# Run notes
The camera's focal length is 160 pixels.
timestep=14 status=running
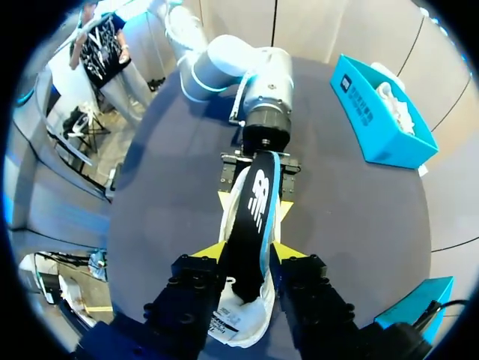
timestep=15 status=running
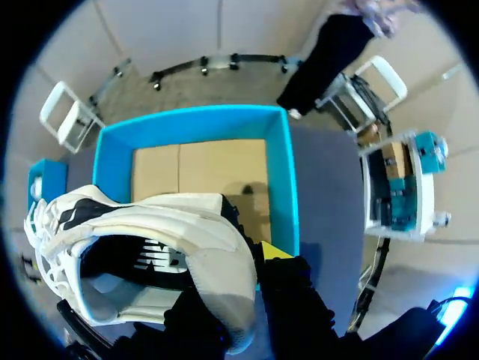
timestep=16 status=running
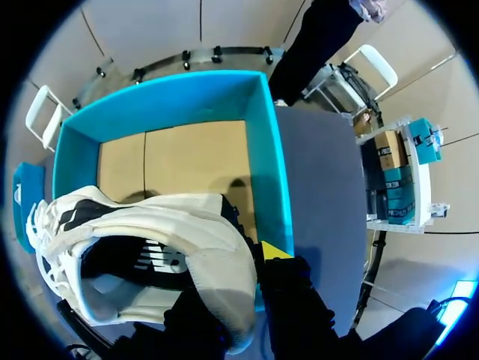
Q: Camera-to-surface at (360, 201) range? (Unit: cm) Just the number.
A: 34.9
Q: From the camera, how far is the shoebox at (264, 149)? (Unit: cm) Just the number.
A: 20.2
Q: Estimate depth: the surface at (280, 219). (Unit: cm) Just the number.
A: 17.0
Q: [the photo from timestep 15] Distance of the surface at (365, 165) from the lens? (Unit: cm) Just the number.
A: 121.2
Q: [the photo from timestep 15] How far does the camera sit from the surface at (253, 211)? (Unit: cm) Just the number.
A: 35.7
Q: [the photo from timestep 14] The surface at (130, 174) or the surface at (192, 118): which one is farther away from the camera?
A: surface at (192, 118)
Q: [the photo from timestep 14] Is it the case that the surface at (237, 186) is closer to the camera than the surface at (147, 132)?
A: yes
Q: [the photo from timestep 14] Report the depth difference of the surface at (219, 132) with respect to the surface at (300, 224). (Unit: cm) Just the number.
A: 7.5
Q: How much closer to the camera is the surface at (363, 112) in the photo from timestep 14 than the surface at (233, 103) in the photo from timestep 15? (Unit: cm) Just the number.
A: 92.3
